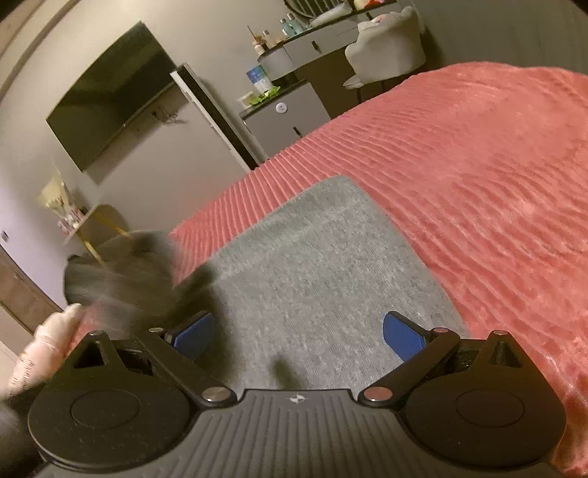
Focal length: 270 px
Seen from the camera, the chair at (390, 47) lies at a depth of 41.0 in.
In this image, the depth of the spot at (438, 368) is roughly 2.8 in.
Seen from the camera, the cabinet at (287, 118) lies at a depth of 55.9 in.
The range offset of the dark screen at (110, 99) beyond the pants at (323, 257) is 45.6 in.
